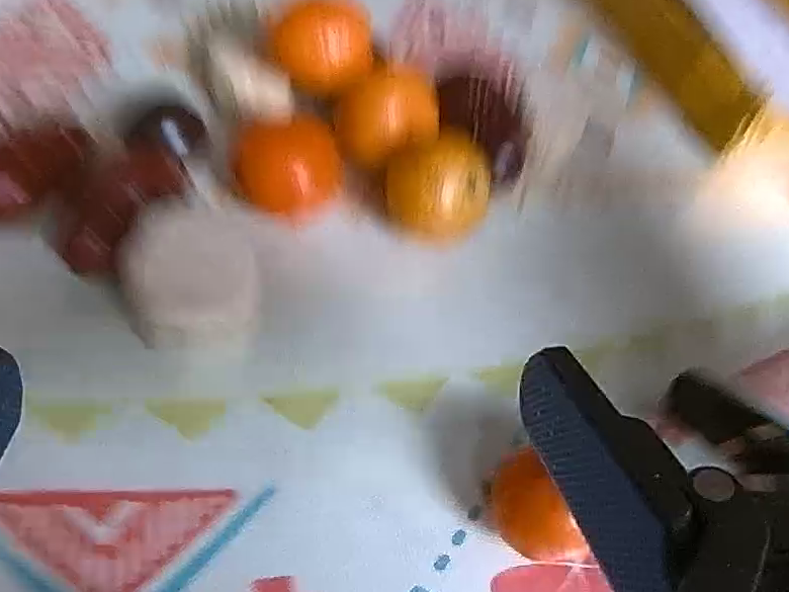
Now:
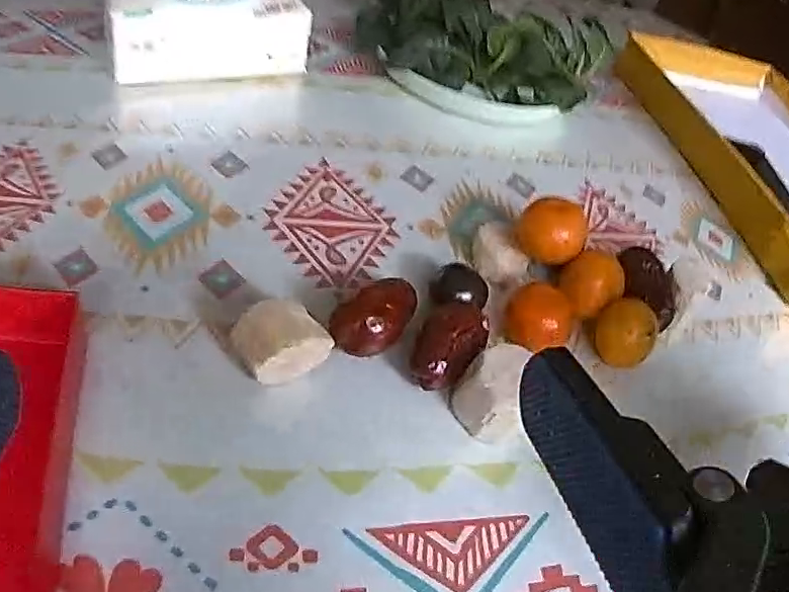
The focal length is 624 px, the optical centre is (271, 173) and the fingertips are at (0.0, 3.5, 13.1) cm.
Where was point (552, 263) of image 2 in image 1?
[323, 92]
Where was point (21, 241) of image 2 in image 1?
out of view
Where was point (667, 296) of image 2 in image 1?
[509, 138]
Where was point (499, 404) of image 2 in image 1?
[194, 307]
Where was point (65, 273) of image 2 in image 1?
out of view
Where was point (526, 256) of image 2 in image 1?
[281, 80]
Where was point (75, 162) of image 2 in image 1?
out of view
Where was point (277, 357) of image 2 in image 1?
out of view
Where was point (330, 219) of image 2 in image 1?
[27, 51]
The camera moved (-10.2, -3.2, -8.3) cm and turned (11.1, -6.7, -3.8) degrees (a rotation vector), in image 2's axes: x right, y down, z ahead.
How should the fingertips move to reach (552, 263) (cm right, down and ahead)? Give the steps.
In image 1: (323, 92)
Lens distortion: too large to triangulate
Estimated depth ≈ 28.9 cm
Right of the camera ≈ 14.1 cm
Down from the camera ≈ 4.5 cm
Offset = (right, down, depth) − fingertips = (14.1, 4.5, 28.9) − (0.0, 3.5, 13.1) = (14.1, 1.0, 15.8) cm
Between the fingers? no
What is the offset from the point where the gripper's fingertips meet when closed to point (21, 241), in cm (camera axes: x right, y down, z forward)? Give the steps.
In image 1: out of view, so can't triangulate
Estimated depth ≈ 29.9 cm
Right of the camera ≈ -12.8 cm
Down from the camera ≈ 3.5 cm
Offset = (right, down, depth) − fingertips = (-12.8, 3.5, 29.9) − (0.0, 3.5, 13.1) = (-12.8, 0.0, 16.8) cm
Between the fingers? no
